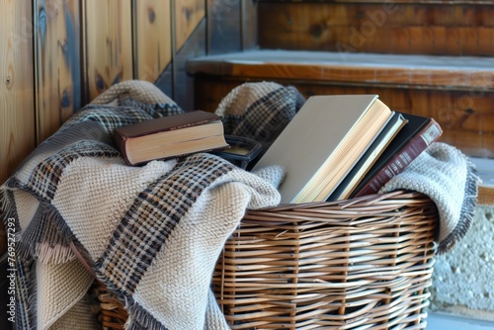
distance camera the book spine located at (x=402, y=158)
Answer in m. Round it. Return JSON.
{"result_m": 1.7}
how far away is the dark brown book located at (x=170, y=136) from the camera in this shot
Answer in m. Round it. Return JSON.
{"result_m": 1.7}
